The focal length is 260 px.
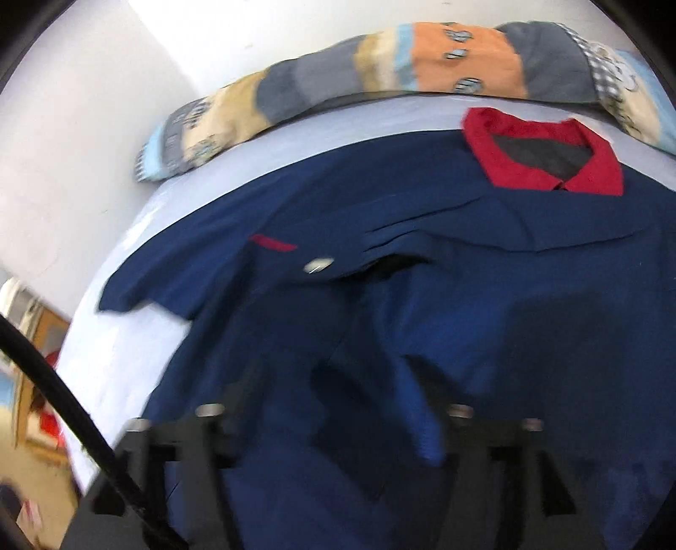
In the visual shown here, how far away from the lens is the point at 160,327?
0.238 metres

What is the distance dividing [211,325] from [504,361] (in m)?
0.190

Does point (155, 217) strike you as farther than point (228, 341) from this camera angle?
Yes

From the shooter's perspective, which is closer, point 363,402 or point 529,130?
point 363,402

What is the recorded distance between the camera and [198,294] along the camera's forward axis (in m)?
0.201

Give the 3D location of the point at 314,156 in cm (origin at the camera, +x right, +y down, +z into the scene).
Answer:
(-2.4, -17.0, 29.7)

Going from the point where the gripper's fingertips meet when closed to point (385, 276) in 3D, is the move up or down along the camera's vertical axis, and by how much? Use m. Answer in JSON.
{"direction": "up", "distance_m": 0.045}

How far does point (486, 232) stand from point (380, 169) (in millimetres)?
120

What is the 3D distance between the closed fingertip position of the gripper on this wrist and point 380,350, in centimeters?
2.3

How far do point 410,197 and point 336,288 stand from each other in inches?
3.77

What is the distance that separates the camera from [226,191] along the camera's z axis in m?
0.377

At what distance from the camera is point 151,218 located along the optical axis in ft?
1.785

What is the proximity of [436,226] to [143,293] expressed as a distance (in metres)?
0.315

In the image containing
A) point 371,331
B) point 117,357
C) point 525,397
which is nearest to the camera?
point 525,397

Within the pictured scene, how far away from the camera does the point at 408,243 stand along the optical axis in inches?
5.52

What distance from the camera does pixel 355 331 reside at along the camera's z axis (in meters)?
0.136

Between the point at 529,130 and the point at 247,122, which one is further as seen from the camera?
the point at 247,122

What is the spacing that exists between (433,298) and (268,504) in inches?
5.71

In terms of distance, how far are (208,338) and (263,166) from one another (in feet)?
1.007

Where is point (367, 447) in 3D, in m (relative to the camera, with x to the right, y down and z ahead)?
(0.015, 0.071, 0.102)

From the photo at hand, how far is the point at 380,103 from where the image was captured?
0.356m

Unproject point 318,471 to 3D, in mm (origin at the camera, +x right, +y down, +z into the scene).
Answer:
(-7, 86, 102)

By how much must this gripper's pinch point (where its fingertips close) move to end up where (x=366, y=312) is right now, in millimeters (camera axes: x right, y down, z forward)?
(17, -24, 14)

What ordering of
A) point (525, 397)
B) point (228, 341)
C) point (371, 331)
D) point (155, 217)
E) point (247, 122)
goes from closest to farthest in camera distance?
point (525, 397), point (371, 331), point (228, 341), point (247, 122), point (155, 217)

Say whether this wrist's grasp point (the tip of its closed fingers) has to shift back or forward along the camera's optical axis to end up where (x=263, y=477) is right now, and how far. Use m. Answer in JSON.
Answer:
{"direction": "back", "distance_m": 0.020}

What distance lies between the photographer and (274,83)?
0.368 m

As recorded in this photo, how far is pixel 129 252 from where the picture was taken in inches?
18.84
